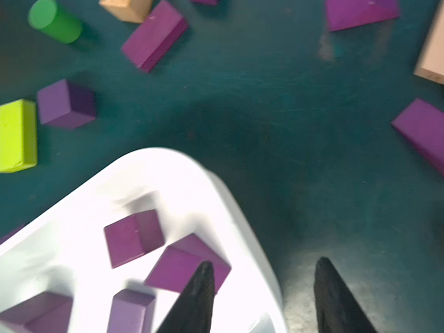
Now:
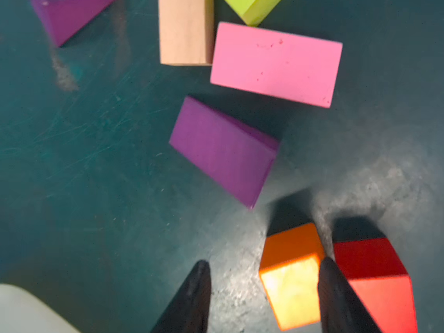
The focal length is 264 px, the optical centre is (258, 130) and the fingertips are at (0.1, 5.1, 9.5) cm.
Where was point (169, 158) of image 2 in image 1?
[385, 134]
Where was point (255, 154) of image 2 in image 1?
out of view
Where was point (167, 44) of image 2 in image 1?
[431, 58]
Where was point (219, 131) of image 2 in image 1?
out of view
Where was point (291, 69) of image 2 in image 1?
out of view
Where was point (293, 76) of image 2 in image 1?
out of view
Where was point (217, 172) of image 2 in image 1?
[443, 155]
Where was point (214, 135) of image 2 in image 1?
out of view
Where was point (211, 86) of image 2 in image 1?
[438, 99]
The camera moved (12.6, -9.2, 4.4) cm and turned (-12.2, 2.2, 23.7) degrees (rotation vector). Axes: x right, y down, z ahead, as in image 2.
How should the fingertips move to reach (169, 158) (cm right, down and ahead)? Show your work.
Match in image 1: (385, 134)
Lens distortion: small
Without the rotation = (385, 134) rotated by (12.2, -2.2, -23.7) degrees = (357, 28)
Parallax in x = 357 - 169 = 188 px
Pixels from centre = 357 - 258 = 99 px
Depth = (focal length * move right - pixels from centre * move ahead) / parallax = (264 * 12.6 - 99 * 4.4) / 188 = (3326.4 - 435.6) / 188 = 2890.8 / 188 = 15.4 cm
Right of the camera = (x - centre x) * depth / focal length = (169 - 258) * 15.4 / 264 = -5.2 cm
Down from the camera = (y - centre y) * depth / focal length = (158 - 130) * 15.4 / 264 = 1.6 cm
Offset = (right, down, depth) - fingertips = (-5.2, 1.6, 15.4) - (0.1, 5.1, 9.5) = (-5.3, -3.5, 5.9) cm
If I closed now, would that point be between the fingertips? no
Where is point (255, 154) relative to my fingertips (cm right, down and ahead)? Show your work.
Match in image 1: out of view, so can't triangulate
Depth ≈ 12.2 cm
Right of the camera = (x - centre x) * depth / focal length = (255 - 258) * 12.2 / 264 = -0.1 cm
Down from the camera = (y - centre y) * depth / focal length = (154 - 130) * 12.2 / 264 = 1.1 cm
Offset = (right, down, depth) - fingertips = (-0.1, 1.1, 12.2) - (0.1, 5.1, 9.5) = (-0.2, -4.0, 2.7) cm
If I closed now, would that point be between the fingertips? no
